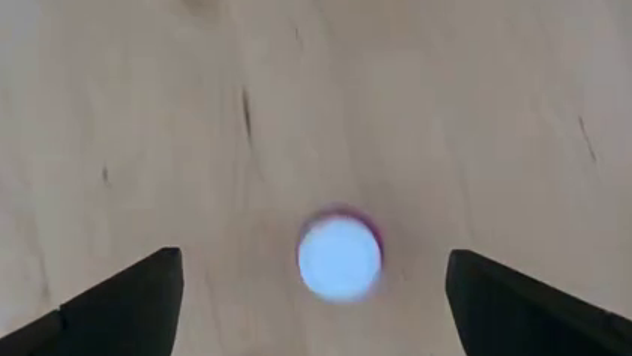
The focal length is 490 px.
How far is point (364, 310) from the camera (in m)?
0.254
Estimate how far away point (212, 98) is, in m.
0.271
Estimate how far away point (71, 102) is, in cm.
28.3
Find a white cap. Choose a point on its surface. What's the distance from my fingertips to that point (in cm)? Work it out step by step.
Where the fingertips would meet: at (321, 271), depth ≈ 10.9 cm
White cap: at (338, 253), depth ≈ 15.9 cm
Forward = object depth − fingertip depth = 15.9 − 10.9 = 5.0 cm
Right of the fingertips ≈ 1.0 cm
Down from the fingertips ≈ 0.3 cm
Straight-line distance = √(forward² + right² + down²) = √(5.0² + 1.0² + 0.3²) = 5.1 cm
